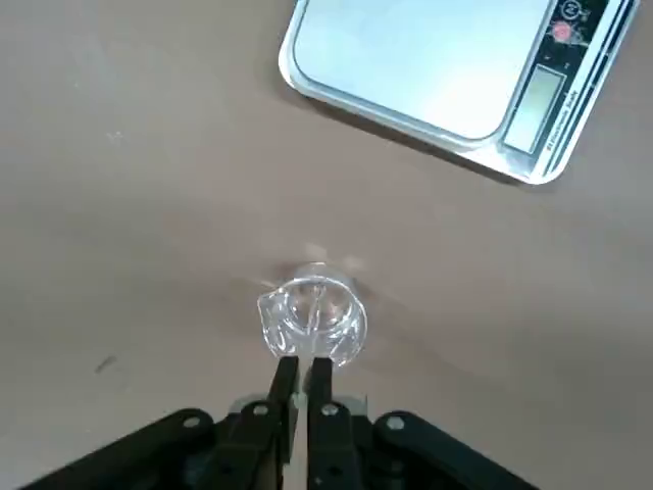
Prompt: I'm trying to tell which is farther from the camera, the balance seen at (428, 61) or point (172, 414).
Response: balance seen at (428, 61)

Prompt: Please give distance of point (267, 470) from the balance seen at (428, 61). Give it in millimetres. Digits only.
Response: 237

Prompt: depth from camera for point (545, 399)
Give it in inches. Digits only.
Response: 12.0

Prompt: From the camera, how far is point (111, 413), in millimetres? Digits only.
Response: 311

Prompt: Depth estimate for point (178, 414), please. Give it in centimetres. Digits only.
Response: 10.4

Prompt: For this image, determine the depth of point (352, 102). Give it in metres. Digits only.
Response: 0.248

